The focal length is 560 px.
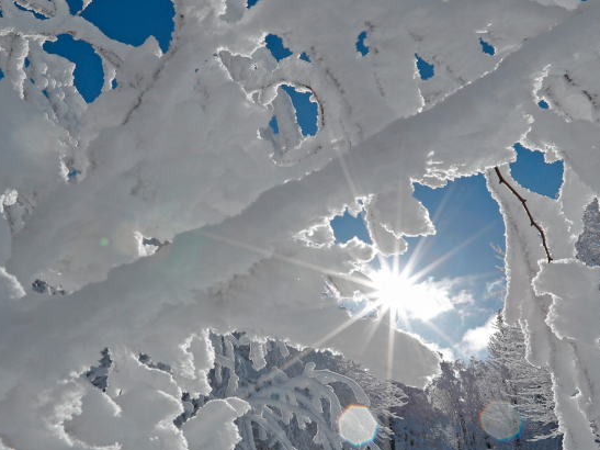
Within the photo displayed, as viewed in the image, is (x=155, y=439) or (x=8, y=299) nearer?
(x=8, y=299)

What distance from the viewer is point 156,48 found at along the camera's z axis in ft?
3.58

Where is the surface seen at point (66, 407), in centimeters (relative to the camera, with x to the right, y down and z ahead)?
(-28, 22, 69)

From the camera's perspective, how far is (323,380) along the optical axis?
7126 millimetres

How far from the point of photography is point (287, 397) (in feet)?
22.9

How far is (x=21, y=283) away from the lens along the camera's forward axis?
2.79 feet

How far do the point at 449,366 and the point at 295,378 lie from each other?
29.1m

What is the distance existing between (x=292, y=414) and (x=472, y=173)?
255 inches

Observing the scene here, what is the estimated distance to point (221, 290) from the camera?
71 centimetres

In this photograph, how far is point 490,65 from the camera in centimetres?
93

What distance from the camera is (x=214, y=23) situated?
1019 millimetres

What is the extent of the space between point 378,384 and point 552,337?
14.5 meters

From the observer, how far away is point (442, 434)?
33.2m

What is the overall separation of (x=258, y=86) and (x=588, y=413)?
937 mm

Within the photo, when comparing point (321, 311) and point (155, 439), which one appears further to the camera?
point (155, 439)

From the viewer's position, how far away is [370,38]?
96cm

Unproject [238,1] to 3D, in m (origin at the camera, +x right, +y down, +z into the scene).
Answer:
(-0.17, -0.64, 1.75)

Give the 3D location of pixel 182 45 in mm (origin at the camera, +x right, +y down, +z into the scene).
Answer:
(-193, -298, 1019)

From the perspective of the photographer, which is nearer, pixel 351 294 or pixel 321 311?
pixel 321 311

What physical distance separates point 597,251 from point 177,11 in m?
12.7

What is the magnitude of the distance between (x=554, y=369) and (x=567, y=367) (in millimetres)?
30
